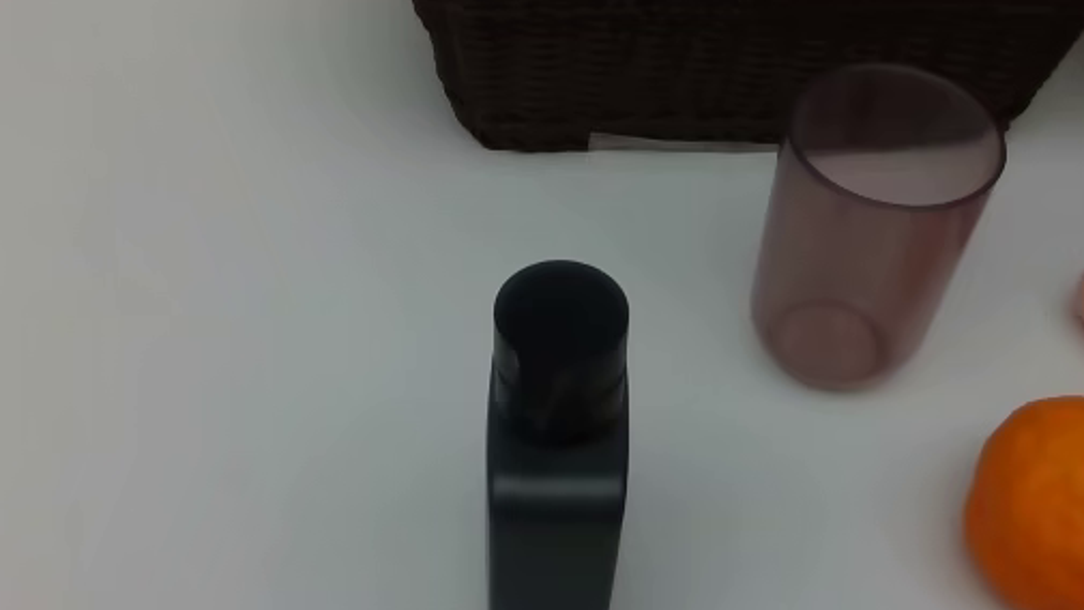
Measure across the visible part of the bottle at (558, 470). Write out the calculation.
True span ≈ 3.3 cm
Edges: (486, 470), (627, 470)
Span in the image = 627 − 486 = 141 px
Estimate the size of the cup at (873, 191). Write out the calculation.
True span ≈ 11.3 cm
Edges: (788, 372), (930, 73)
Span in the image = √((930 − 788)² + (372 − 73)²) = 331 px
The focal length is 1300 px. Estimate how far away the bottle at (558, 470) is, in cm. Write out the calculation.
Depth = focal length × true span ÷ span in the image = 1300 × 3.3 ÷ 141 = 30.4 cm
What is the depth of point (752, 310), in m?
0.48
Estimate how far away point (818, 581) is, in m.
0.43
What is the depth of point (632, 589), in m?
0.42
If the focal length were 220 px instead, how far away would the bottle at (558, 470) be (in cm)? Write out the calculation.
Depth = focal length × true span ÷ span in the image = 220 × 3.3 ÷ 141 = 5.1 cm
